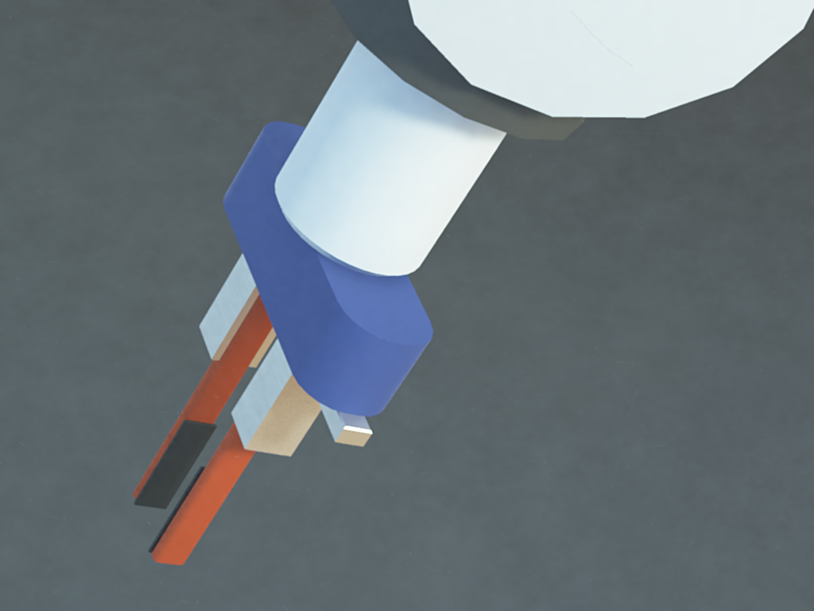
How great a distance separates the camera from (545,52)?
45.0 cm

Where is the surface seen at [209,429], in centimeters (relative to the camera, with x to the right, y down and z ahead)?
(-6.0, 3.8, 58.2)

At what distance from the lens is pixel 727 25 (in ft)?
1.462

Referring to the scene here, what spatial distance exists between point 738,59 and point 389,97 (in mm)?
90

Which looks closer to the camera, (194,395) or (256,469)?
(194,395)

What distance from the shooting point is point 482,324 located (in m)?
2.072

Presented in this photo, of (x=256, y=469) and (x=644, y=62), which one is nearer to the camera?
(x=644, y=62)

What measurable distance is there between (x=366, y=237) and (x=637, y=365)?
1.551 m

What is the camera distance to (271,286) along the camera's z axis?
529mm

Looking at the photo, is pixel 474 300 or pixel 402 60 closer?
pixel 402 60

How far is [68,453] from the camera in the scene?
193.7 cm

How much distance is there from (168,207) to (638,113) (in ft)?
5.796

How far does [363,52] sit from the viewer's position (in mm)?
495

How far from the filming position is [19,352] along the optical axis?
6.676 ft

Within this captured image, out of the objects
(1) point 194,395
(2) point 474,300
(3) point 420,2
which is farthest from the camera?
(2) point 474,300

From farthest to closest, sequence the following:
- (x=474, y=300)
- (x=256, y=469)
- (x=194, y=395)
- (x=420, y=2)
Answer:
(x=474, y=300)
(x=256, y=469)
(x=194, y=395)
(x=420, y=2)

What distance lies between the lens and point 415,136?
1.607ft

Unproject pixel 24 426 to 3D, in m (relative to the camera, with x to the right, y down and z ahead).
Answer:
(-0.393, 0.124, 1.962)

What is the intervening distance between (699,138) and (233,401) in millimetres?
684

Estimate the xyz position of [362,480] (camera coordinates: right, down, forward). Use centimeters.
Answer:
(-4.5, 17.5, 191.7)

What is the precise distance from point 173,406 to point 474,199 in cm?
45.6

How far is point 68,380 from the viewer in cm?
200.7

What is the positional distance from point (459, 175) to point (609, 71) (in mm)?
62
